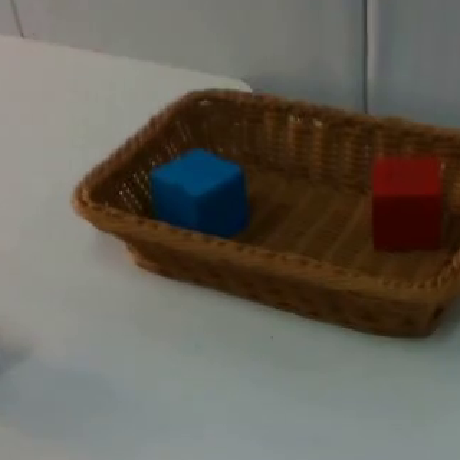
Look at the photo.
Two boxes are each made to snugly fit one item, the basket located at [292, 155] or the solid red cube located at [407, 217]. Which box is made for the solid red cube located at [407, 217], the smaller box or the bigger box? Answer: the smaller box
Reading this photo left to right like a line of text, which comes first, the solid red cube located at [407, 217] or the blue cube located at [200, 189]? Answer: the blue cube
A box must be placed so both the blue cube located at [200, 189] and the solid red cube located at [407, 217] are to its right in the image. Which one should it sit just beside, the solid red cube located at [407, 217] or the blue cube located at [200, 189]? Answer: the blue cube
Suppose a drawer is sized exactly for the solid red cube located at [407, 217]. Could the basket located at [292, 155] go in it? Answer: no
